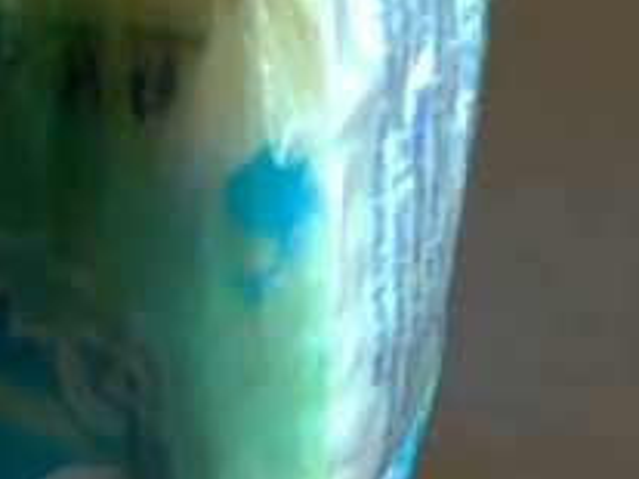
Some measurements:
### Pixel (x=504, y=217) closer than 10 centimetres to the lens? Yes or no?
no

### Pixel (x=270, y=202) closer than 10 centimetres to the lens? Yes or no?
yes

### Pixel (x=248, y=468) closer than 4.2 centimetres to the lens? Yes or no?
no

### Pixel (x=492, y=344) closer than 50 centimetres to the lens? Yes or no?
yes

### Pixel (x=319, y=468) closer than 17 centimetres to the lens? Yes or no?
yes

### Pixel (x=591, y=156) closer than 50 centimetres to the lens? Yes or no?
yes

